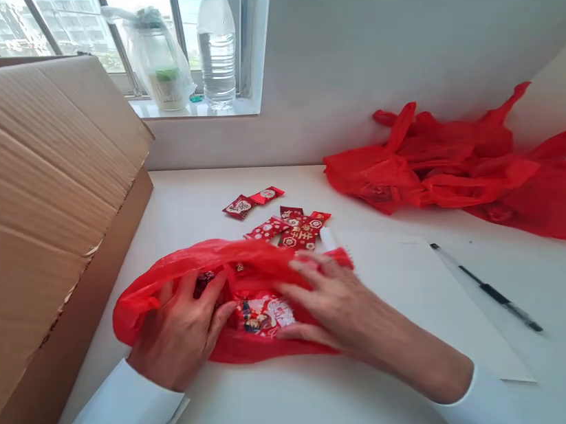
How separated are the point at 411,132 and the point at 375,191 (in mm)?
209

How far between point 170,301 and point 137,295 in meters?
0.059

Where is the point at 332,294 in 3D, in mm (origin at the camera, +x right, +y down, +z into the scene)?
(42, 100, 220)

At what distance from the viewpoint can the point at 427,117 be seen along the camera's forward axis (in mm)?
502

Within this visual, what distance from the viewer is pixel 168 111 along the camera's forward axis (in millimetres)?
410

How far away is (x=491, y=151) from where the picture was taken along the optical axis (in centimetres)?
48.7

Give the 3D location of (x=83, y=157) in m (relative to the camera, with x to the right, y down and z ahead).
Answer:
(-0.182, -0.067, 0.161)

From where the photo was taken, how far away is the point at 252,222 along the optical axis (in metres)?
0.393

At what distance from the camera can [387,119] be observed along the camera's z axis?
0.485 meters

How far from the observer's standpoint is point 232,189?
1.625 ft

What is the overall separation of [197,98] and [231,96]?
94 millimetres

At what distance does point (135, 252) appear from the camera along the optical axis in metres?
0.298

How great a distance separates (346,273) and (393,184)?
26.6 cm

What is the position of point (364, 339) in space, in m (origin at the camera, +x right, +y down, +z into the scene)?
(0.060, 0.133, 0.197)

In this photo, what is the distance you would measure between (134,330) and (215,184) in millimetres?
381

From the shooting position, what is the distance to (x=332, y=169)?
0.493 metres

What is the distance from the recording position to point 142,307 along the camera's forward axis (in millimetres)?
152
